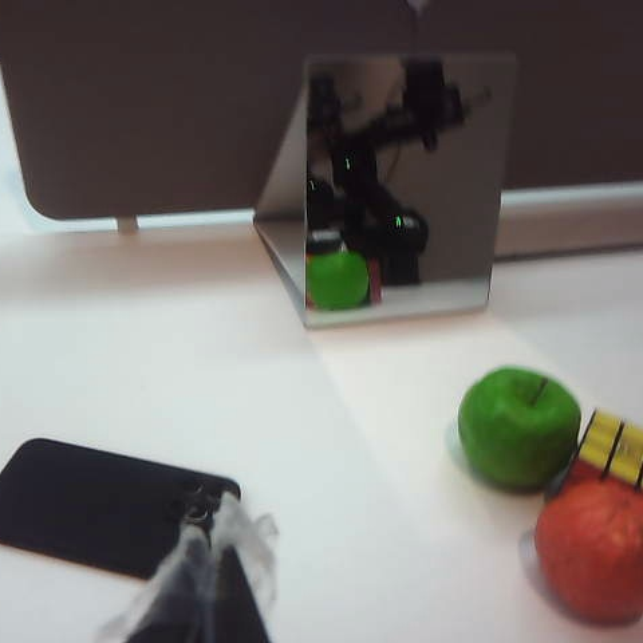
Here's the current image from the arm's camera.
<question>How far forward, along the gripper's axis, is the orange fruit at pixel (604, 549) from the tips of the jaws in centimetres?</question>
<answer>17.1</answer>
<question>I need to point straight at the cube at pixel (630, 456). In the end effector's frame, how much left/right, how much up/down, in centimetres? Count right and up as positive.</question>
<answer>24.1, -18.9</answer>
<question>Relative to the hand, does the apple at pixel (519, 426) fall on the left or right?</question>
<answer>right</answer>
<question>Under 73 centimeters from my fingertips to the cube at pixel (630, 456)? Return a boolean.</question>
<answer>True</answer>
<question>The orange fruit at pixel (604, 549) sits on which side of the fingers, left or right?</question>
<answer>right</answer>
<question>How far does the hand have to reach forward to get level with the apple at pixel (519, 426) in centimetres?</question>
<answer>25.8</answer>
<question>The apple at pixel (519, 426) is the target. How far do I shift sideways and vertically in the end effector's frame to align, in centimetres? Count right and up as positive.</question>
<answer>17.2, -17.7</answer>
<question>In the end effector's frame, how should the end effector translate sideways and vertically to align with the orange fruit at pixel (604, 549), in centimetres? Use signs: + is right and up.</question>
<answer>19.1, -19.2</answer>
